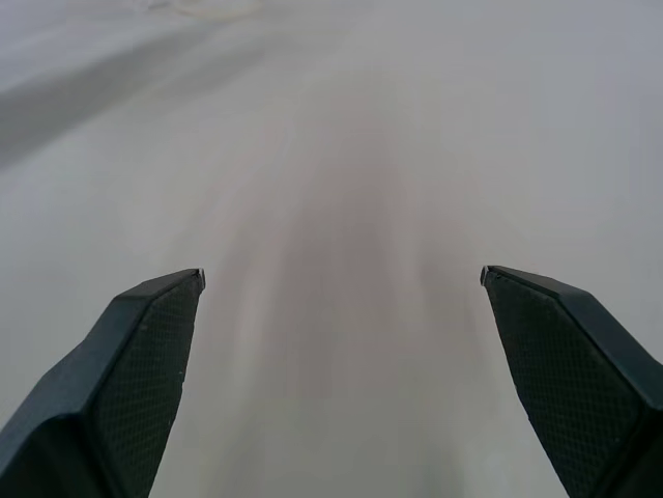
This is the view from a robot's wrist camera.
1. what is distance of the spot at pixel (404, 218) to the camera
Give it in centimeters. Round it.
~19 cm
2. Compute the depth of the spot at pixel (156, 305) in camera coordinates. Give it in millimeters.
~74 mm
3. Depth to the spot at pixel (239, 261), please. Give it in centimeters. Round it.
~18 cm
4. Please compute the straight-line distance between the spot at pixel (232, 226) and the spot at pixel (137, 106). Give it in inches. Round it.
~6 in
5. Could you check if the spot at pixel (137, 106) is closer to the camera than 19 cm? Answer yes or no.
no
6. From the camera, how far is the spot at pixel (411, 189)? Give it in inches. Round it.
~8 in
